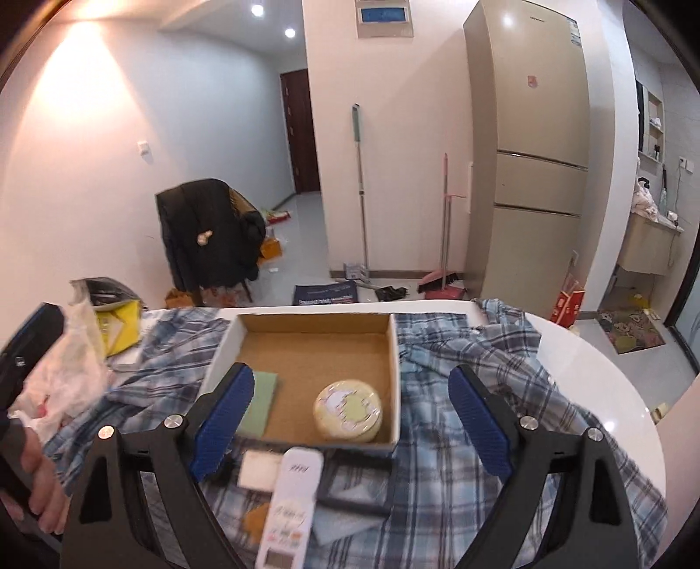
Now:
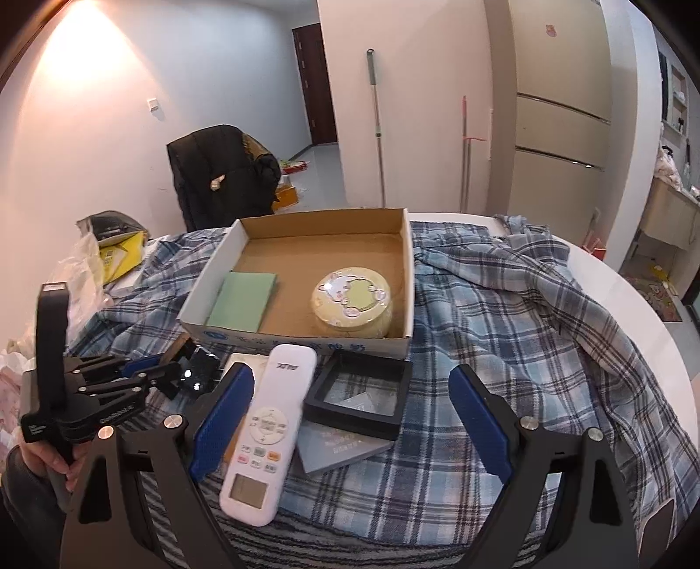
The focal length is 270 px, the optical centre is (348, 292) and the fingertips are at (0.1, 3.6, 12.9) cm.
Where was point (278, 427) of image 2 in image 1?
[297, 515]
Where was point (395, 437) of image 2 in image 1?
[387, 514]
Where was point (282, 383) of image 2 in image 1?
[296, 481]
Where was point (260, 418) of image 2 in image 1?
[282, 509]
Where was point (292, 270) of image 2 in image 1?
[290, 368]
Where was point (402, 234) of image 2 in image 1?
[388, 334]
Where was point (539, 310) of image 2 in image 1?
[509, 399]
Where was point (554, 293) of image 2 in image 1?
[521, 389]
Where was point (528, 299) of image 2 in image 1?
[499, 390]
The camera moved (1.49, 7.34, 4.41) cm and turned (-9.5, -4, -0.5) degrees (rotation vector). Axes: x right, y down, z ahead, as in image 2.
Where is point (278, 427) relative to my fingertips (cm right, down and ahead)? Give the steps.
In image 1: (297, 515)
Lens distortion: too large to triangulate
Depth by eye ≈ 16.4 cm
Right of the camera ≈ -4.8 cm
Down from the camera ≈ 9.3 cm
Offset = (right, down, depth) - fingertips = (-4.8, 9.3, 16.4) - (0.1, 3.6, 12.9) = (-4.9, 5.7, 3.5) cm
If I closed now, would that point be between the fingertips? no
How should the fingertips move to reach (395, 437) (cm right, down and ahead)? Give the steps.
In image 1: (387, 514)
Lens distortion: too large to triangulate
Depth by eye ≈ 16.0 cm
Right of the camera ≈ 3.1 cm
Down from the camera ≈ 9.7 cm
Offset = (right, down, depth) - fingertips = (3.1, 9.7, 16.0) - (0.1, 3.6, 12.9) = (3.0, 6.1, 3.1) cm
If I closed now, would that point be between the fingertips? no
